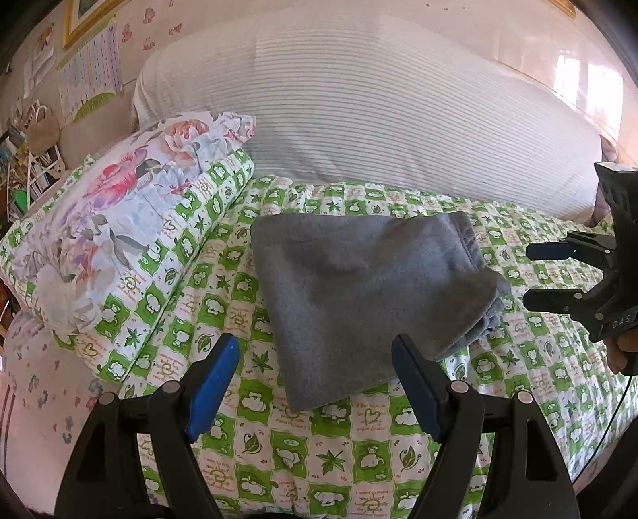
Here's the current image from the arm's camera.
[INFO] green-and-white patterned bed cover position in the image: (x=318, y=449)
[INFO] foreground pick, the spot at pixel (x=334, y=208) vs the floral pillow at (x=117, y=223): floral pillow at (x=117, y=223)
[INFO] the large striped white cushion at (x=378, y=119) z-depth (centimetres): 44.8
